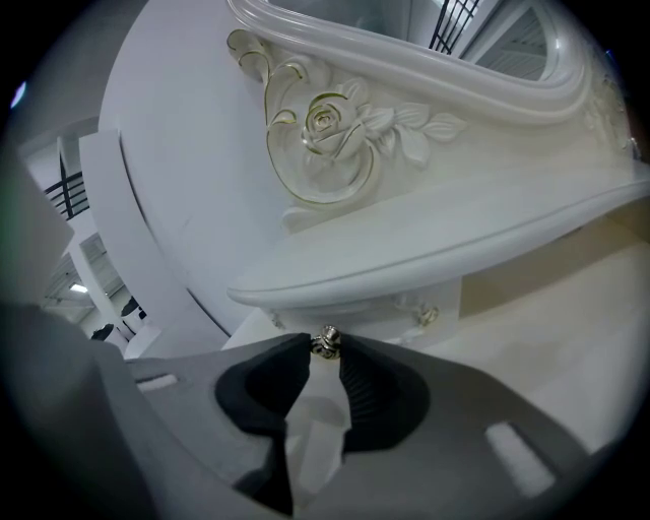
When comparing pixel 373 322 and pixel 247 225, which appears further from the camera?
pixel 247 225

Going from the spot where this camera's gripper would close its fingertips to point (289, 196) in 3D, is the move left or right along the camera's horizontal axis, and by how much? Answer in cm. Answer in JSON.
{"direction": "left", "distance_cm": 4.0}

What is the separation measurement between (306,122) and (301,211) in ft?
0.34

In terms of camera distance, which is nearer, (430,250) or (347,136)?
(430,250)

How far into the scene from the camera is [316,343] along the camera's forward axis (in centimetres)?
10.2

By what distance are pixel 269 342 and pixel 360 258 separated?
7.3 cm

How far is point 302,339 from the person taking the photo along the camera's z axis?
9.4 cm

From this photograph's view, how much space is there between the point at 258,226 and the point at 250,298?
219 millimetres

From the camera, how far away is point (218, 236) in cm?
33.5

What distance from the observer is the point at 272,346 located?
78 millimetres

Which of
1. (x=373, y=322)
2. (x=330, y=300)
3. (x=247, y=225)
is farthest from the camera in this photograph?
(x=247, y=225)

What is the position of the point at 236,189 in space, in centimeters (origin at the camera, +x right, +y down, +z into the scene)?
(-17.3, -13.5, 25.3)

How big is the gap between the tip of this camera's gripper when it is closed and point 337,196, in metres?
0.14

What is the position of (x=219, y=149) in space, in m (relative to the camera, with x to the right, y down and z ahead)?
(-0.202, -0.209, 0.219)

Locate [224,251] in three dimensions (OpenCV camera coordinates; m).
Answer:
(-0.264, -0.021, 0.357)

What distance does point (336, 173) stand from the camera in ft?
0.52

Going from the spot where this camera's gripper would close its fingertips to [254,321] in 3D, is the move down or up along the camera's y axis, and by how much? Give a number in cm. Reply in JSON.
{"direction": "down", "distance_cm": 5.2}

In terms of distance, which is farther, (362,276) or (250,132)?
(250,132)

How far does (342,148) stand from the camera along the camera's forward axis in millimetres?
130

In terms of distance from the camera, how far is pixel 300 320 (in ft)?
0.39

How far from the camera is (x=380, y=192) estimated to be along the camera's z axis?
15.7 centimetres

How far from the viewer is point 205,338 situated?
656mm

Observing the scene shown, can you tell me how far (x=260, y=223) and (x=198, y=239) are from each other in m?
0.27

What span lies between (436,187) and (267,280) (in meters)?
0.18

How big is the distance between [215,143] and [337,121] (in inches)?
10.38

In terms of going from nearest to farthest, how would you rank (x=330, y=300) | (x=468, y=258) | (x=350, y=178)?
1. (x=468, y=258)
2. (x=330, y=300)
3. (x=350, y=178)

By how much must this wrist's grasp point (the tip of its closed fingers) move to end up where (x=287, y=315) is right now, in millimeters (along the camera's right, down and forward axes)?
(-25, -7, 13)
